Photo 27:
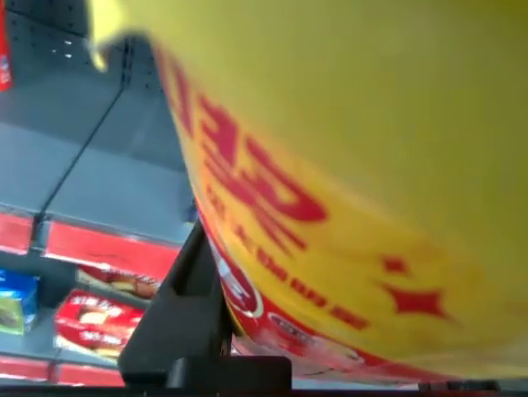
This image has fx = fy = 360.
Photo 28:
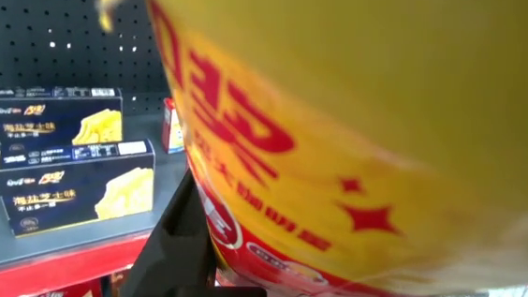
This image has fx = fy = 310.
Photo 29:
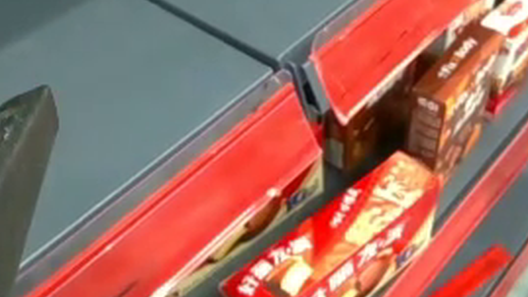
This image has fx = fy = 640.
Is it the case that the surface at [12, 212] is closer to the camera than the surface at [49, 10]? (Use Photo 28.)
Yes
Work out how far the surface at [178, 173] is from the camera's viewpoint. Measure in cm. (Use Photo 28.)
48.9 cm
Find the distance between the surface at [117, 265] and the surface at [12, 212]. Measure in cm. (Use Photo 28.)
12.9 cm
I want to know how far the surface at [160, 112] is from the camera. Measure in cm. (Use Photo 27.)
57.8 cm
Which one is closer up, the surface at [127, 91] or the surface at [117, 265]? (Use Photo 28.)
The surface at [117, 265]
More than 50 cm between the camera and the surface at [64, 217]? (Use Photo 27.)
No
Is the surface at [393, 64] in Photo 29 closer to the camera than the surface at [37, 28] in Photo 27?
Yes
